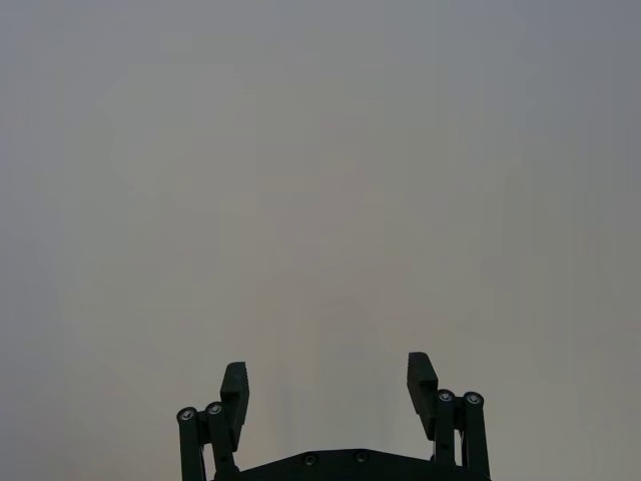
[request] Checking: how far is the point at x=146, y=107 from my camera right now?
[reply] 29.3 centimeters
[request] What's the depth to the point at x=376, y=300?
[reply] 32.5 centimeters
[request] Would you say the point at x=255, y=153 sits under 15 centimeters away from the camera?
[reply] no
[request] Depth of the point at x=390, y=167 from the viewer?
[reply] 30.2 centimeters
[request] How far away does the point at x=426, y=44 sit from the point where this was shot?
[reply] 28.2 centimeters
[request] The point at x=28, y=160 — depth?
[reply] 30.2 centimeters
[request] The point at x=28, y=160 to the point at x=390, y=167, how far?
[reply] 27.9 centimeters
